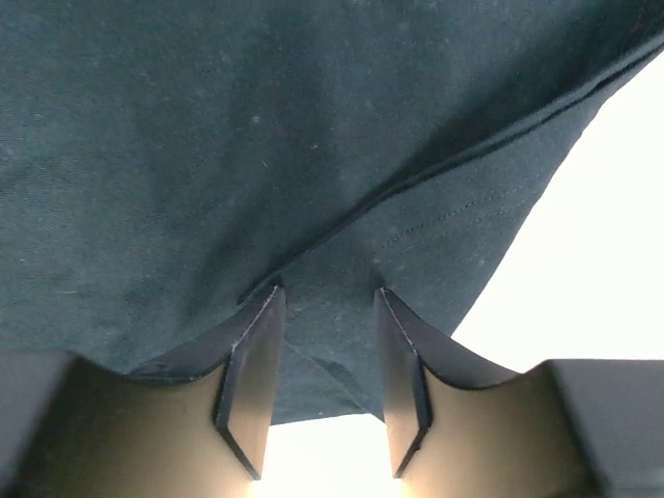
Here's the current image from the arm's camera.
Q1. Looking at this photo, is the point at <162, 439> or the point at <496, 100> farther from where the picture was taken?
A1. the point at <496, 100>

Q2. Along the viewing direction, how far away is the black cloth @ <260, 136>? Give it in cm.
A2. 12.2 centimeters

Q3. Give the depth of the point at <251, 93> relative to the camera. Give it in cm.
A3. 11.6 centimeters

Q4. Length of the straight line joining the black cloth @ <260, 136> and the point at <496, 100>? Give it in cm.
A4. 7.4 centimeters

